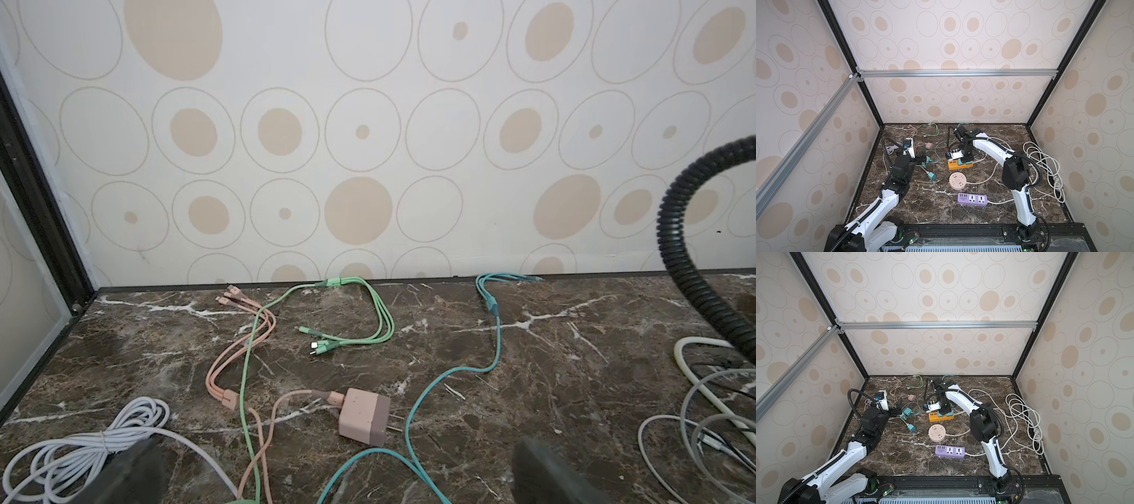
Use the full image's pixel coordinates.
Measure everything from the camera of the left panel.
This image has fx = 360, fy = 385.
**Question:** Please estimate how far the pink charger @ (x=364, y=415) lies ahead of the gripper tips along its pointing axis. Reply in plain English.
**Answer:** 7.2in in the pointing direction.

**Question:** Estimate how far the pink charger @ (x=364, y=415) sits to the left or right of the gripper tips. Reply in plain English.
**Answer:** Just about 1.1in to the right.

